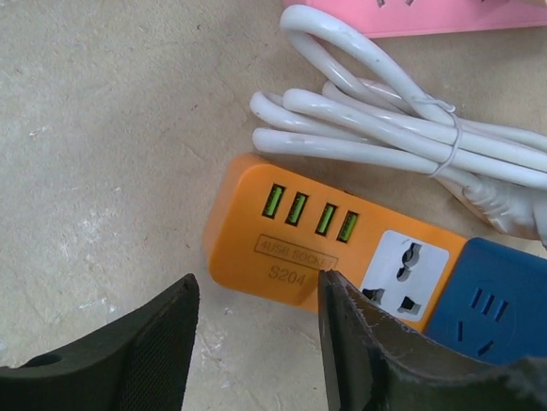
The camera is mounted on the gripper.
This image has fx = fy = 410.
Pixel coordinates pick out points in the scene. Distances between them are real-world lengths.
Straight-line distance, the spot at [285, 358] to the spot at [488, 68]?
Approximately 17.0 cm
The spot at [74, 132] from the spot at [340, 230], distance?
Approximately 10.9 cm
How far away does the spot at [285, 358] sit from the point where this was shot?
Approximately 19.7 cm
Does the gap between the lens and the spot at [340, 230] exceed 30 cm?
Nope
